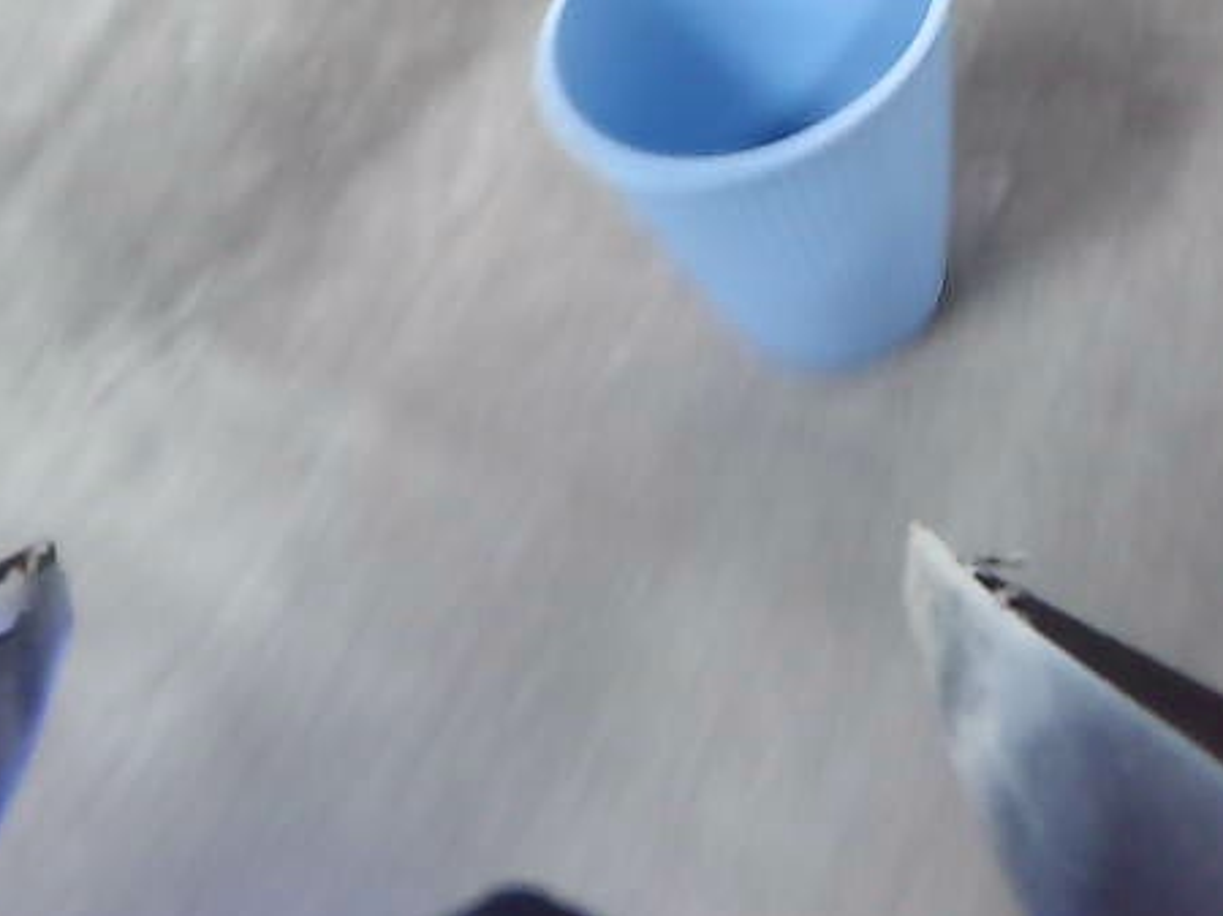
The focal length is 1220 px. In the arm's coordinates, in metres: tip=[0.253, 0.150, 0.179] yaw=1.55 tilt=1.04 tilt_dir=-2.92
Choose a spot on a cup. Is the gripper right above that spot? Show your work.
Cup: at (746, 39)
Where the gripper would land: (784, 899)
Gap right in the picture: about 0.027 m (as if seen from straight overhead; perspective puts the point's pixel left of the landing spot)
Gap up in the picture: about 0.173 m
Picture right, in the arm's axes = (cos(yaw), sin(yaw)) = (cos(1.55), sin(1.55)) = (0.021, 1.000)
Picture up, in the arm's axes = (-sin(yaw), cos(yaw)) = (-1.000, 0.021)
Move = gap right * picture right + gap up * picture up = 0.027 * (0.021, 1.000) + 0.173 * (-1.000, 0.021) = (-0.172, 0.031) m
Target = tip + move = (0.253, 0.150) + (-0.172, 0.031) = (0.081, 0.181) m
Distance to move = sqrt((-0.172)^2 + 0.031^2) = 0.175 m
Lined up (within 0.02 m)? 0.175 >= 0.02, so no
